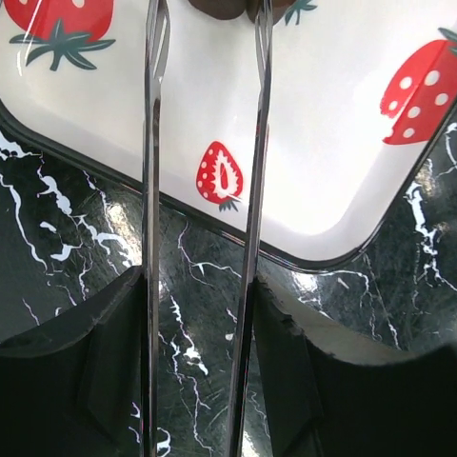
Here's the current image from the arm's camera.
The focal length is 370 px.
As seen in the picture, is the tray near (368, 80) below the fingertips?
no
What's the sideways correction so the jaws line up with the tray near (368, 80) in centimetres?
right 10.3 cm
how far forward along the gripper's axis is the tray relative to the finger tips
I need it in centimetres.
13.7 cm
